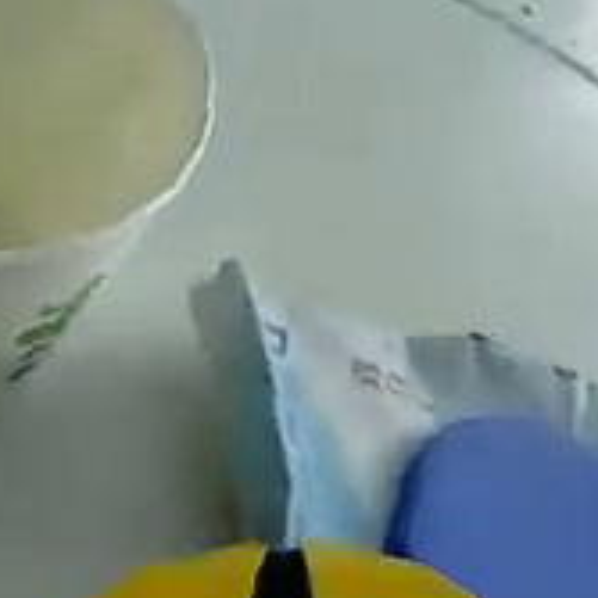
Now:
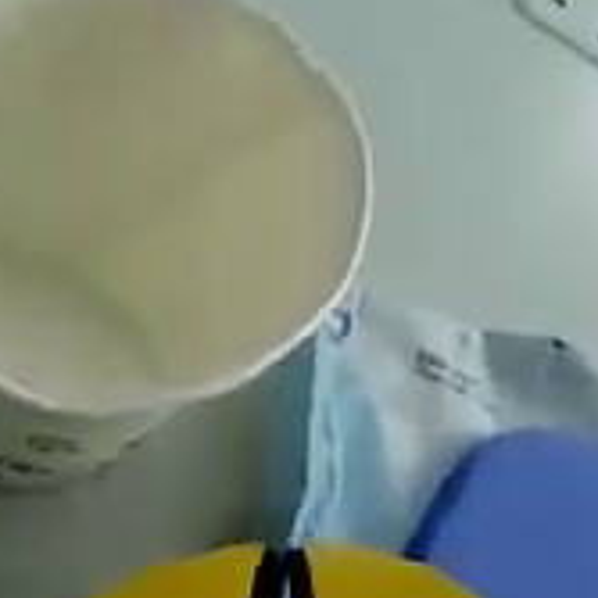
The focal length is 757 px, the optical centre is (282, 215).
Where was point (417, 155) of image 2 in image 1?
[331, 116]
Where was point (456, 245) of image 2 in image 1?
[367, 197]
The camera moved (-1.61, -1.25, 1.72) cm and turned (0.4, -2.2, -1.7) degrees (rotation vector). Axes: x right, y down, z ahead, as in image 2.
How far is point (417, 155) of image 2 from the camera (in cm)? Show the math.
In image 1: (331, 116)
Lens distortion: small
Corrected for the turn = (331, 116) rotated by (-0.4, 2.2, 1.7) degrees = (363, 123)
Shift in x = 363 - 417 = -54 px
Pixels from centre = 363 - 282 = 81 px
Depth = (focal length · move right - pixels from centre · move ahead) / shift = (757 · (-1.61) - 81 · 1.72) / (-54) = (-1218.77 - 139.32) / (-54) = -1358.09 / (-54) = 25.1 cm
